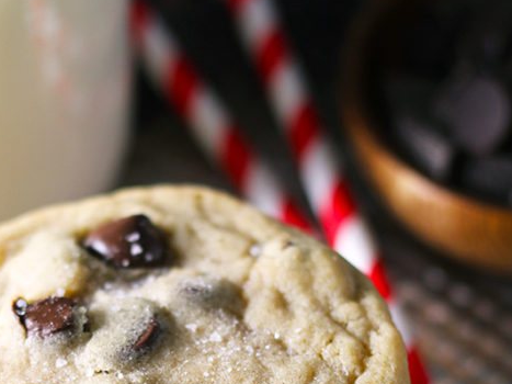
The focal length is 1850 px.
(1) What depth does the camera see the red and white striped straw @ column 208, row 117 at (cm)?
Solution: ~33.3 cm
